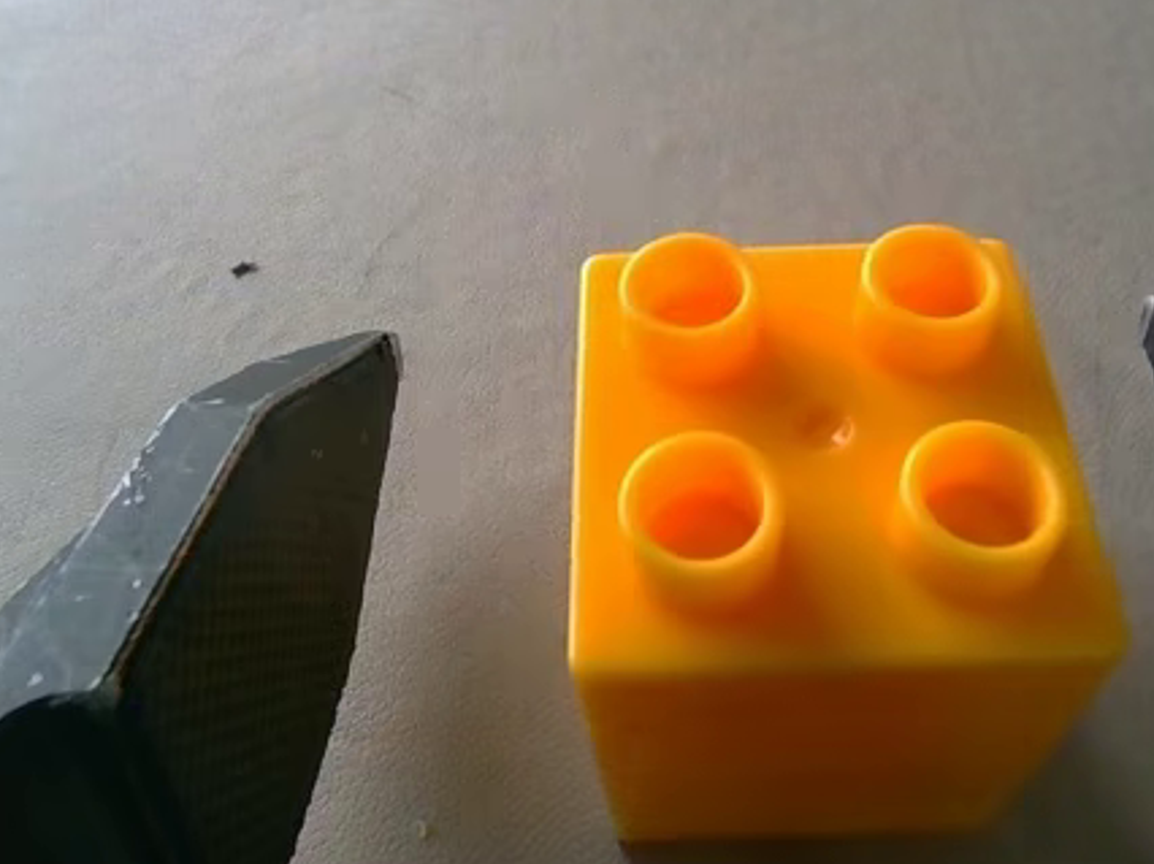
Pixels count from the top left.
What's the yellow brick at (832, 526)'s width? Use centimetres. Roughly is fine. Somewhere near 3 centimetres.
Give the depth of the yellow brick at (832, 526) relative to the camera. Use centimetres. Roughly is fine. Approximately 7 centimetres.
